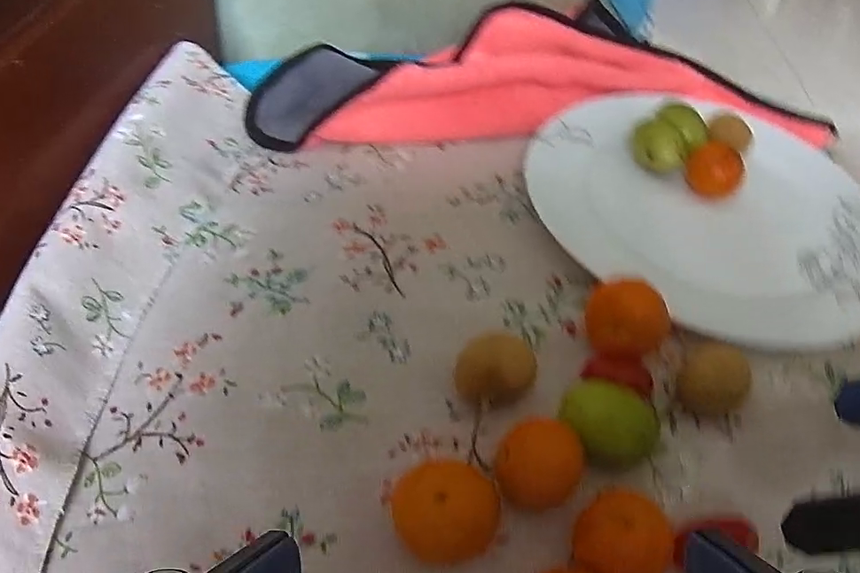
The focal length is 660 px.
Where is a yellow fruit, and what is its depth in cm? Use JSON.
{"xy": [495, 368], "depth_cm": 23.1}
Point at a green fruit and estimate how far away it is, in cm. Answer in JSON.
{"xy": [618, 429], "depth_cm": 21.8}
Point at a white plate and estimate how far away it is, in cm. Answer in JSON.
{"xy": [785, 264], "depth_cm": 30.5}
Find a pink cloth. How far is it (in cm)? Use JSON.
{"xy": [525, 65], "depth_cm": 35.2}
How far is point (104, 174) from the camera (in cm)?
26.2
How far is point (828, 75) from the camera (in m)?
1.268
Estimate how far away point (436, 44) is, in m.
0.434
